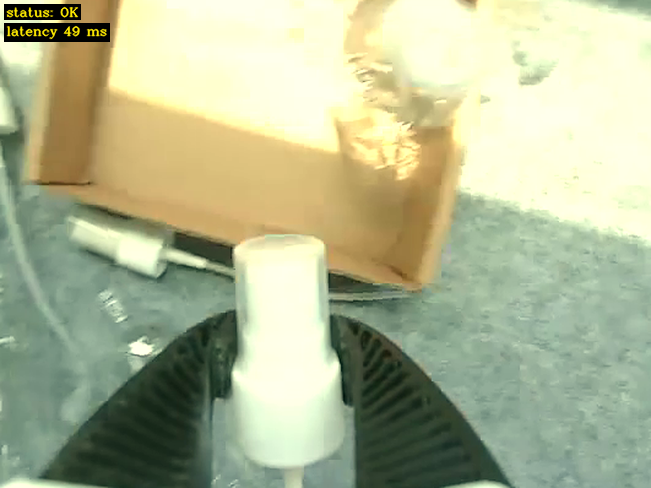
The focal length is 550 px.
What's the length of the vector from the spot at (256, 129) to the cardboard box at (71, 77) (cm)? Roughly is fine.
8 cm

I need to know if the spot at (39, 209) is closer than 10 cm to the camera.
No

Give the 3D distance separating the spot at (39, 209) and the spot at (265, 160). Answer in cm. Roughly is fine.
10 cm

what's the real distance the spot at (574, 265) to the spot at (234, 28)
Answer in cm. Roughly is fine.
19 cm

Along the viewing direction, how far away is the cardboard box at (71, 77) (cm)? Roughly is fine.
21 cm

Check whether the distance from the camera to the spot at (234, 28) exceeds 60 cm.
No

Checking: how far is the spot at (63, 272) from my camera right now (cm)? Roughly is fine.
25 cm

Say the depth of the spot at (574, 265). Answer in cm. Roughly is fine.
26 cm

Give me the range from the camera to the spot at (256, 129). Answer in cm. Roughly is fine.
24 cm

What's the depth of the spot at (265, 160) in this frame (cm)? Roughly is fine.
24 cm

